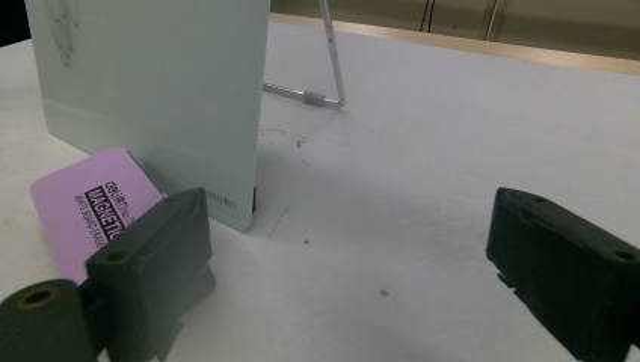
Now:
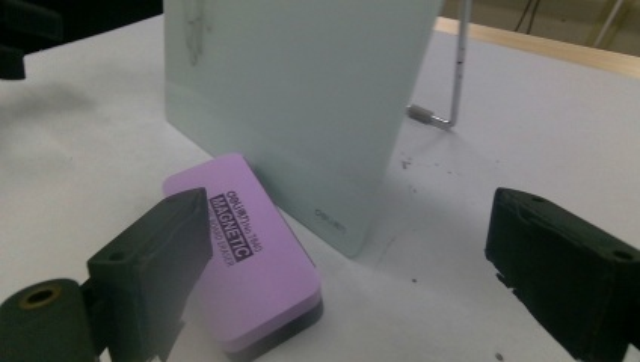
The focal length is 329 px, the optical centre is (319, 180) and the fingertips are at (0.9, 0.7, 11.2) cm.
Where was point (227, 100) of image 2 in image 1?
[105, 96]
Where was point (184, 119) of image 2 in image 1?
[64, 124]
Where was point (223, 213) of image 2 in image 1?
[100, 203]
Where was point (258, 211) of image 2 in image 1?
[138, 196]
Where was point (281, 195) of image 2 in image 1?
[167, 180]
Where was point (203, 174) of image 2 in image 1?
[78, 171]
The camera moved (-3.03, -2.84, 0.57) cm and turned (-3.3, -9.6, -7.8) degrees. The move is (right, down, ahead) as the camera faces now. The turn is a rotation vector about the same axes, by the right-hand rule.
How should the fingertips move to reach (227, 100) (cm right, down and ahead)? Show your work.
Same point in image 1: (105, 96)
Lens distortion: small
Without the rotation = (105, 96) rotated by (3.3, 9.6, 7.8) degrees = (186, 61)
Parallax in x = 186 - 227 = -41 px
Pixels from centre = 186 - 319 = -133 px
Depth = (focal length · move right - pixels from centre · move ahead) / parallax = (329 · (-3.03) - (-133) · 0.57) / (-41) = (-996.87 - (-75.81)) / (-41) = -921.06 / (-41) = 22.5 cm
Right of the camera = (x - centre x) · depth / focal length = (227 - 319) · 22.5 / 329 = -6.3 cm
Down from the camera = (y - centre y) · depth / focal length = (100 - 180) · 22.5 / 329 = -5.5 cm
From the fingertips = (right, down, depth) - fingertips = (-6.3, -5.5, 22.5) - (0.9, 0.7, 11.2) = (-7.2, -6.2, 11.3) cm
Would the fingertips close on that exact spot? no
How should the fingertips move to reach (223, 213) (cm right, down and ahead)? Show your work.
Same point in image 1: (100, 203)
Lens distortion: small
Without the rotation = (100, 203) rotated by (3.3, 9.6, 7.8) degrees = (172, 159)
Parallax in y = 159 - 213 = -54 px
Pixels from centre = 159 - 180 = -21 px
Depth = (focal length · move down - pixels from centre · move ahead) / parallax = (329 · (-2.84) - (-21) · 0.57) / (-54) = (-934.36 - (-11.97)) / (-54) = -922.39 / (-54) = 17.1 cm
Right of the camera = (x - centre x) · depth / focal length = (223 - 319) · 17.1 / 329 = -5.0 cm
Down from the camera = (y - centre y) · depth / focal length = (213 - 180) · 17.1 / 329 = 1.7 cm
From the fingertips = (right, down, depth) - fingertips = (-5.0, 1.7, 17.1) - (0.9, 0.7, 11.2) = (-5.9, 1.0, 5.9) cm
Would the fingertips close on that exact spot? no
